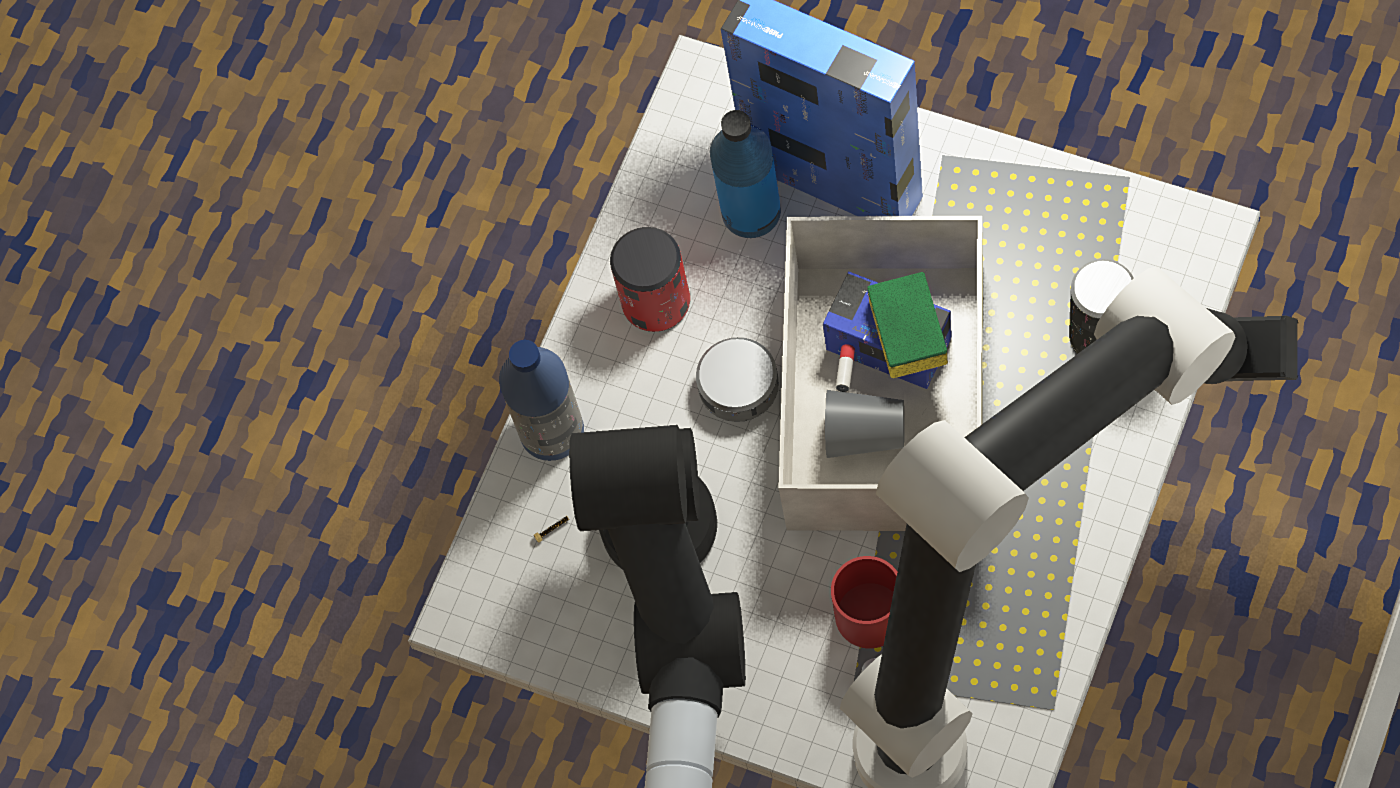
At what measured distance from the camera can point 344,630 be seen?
4.098 metres

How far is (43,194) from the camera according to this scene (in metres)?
4.401

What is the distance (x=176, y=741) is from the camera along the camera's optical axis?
13.318ft

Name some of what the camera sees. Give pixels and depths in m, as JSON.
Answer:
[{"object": "can", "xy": [650, 279], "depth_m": 3.184}]

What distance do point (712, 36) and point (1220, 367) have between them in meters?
1.689

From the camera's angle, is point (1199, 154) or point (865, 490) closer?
point (865, 490)

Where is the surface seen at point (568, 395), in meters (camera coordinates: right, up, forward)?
(-0.134, -0.002, 3.138)

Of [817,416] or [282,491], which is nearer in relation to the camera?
[817,416]

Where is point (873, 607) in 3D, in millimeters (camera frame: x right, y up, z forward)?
(176, -217, 3132)

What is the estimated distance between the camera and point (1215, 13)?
433.7 cm

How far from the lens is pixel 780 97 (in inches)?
123.85

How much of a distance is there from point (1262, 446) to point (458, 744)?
112.8 centimetres

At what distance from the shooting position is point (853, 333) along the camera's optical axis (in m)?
3.180

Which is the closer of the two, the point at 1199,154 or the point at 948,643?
the point at 948,643

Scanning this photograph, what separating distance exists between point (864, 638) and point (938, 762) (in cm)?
14.8

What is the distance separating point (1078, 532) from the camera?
10.325ft

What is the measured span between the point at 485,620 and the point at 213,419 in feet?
3.845

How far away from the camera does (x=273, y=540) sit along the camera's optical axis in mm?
4158
